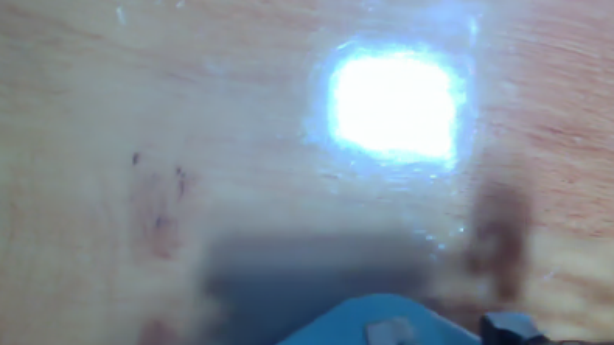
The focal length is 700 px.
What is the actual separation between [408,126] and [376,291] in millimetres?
73

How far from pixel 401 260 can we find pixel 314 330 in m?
0.048

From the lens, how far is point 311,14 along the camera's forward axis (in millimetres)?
304

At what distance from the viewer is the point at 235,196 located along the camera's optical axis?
1.002ft

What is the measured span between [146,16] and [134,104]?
0.038m

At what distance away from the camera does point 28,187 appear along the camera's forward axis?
0.308 meters

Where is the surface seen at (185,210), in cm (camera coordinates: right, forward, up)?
(-5.2, 30.6, -1.7)

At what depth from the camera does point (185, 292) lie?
0.306 m

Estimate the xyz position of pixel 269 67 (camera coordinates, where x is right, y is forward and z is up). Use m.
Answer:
(-0.016, 0.305, 0.045)

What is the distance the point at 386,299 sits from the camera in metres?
0.303

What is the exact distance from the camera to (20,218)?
30.8cm

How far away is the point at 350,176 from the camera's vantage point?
0.304 m

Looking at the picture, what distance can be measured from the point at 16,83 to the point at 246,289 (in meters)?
0.133

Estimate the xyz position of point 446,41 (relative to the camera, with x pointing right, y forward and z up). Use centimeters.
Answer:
(6.0, 30.2, 5.7)

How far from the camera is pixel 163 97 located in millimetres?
306

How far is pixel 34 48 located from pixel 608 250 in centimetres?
26.2

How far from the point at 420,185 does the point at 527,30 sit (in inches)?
3.19

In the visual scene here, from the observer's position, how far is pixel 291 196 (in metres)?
0.305
